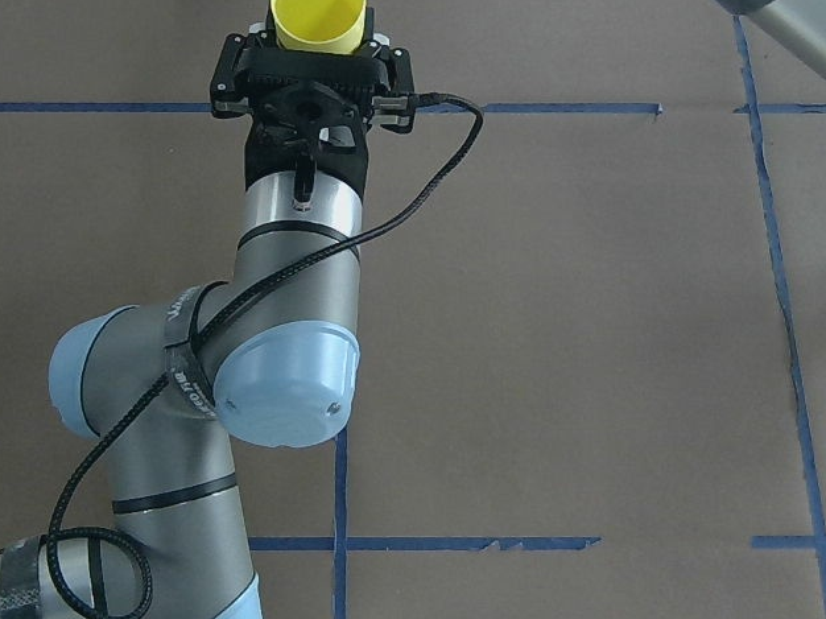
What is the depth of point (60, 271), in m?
0.83
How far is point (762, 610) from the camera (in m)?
0.74
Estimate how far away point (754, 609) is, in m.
0.74
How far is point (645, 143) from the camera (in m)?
0.89
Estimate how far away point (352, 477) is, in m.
0.78
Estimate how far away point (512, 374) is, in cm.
80.5
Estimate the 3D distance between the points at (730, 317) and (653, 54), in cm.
27.4
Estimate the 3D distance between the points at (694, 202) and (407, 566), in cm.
42.1
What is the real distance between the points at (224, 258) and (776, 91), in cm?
55.7
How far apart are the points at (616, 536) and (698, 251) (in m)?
0.27
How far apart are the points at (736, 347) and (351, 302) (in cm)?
45.0
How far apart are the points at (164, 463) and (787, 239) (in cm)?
61.3
